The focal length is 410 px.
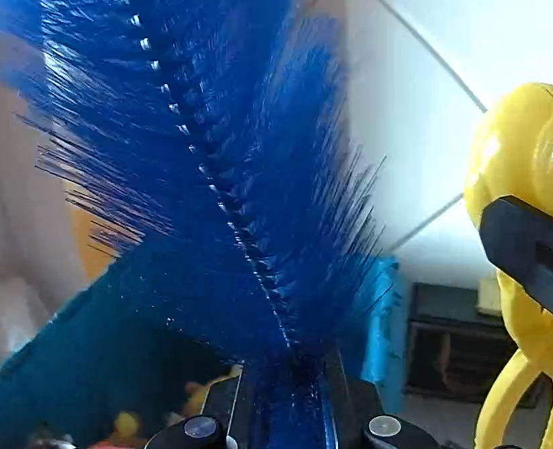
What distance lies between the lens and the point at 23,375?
377 mm

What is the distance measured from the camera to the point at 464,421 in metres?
0.593

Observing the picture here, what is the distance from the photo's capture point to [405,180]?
0.668 meters

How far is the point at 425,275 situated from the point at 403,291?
24.2 centimetres

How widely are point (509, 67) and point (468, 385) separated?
1.748ft

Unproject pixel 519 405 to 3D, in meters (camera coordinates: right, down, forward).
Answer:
(0.439, 0.327, 0.599)

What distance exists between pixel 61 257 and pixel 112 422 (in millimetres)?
801

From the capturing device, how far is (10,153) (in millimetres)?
1058

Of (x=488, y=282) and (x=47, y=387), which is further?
(x=488, y=282)

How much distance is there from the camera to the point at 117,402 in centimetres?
51.4

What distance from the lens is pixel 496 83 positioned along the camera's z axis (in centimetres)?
54.9

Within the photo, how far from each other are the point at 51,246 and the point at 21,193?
0.646 ft

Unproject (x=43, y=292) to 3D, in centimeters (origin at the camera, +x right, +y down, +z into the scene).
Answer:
(-80.6, 22.8, 124.9)

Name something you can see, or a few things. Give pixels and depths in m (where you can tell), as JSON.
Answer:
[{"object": "blue bristle brush", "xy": [167, 84]}, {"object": "blue bin", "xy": [87, 371], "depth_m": 0.474}, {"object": "dark box", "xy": [461, 351], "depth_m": 0.600}]

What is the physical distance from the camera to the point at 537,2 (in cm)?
47.1

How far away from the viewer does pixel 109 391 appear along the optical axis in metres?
0.506

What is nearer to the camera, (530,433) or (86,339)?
(86,339)

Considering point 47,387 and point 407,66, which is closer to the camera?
point 47,387
